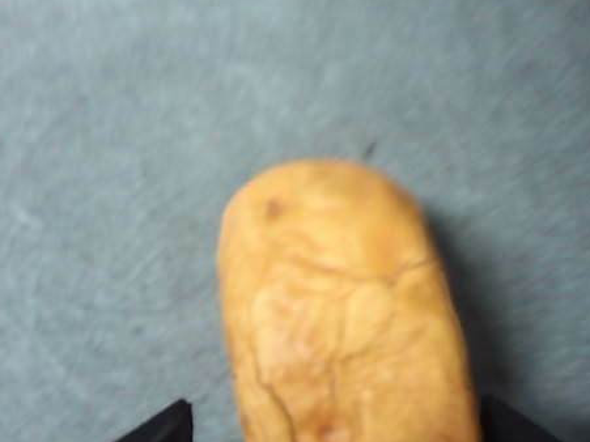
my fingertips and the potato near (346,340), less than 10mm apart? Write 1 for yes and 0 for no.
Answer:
0
